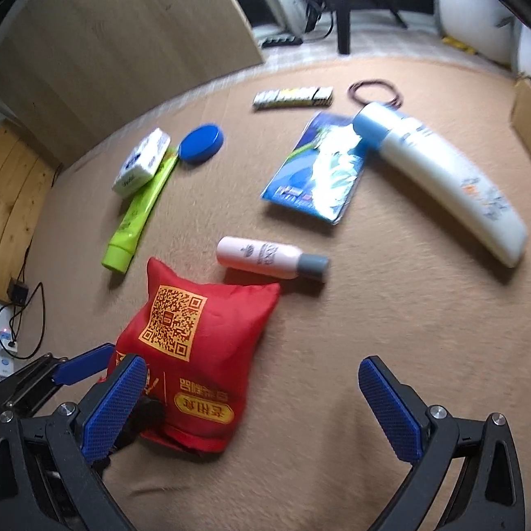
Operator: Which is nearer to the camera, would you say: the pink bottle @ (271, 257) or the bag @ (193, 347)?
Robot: bag
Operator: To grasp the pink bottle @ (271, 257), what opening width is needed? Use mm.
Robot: 20
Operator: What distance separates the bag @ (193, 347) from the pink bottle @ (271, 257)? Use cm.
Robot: 6.8
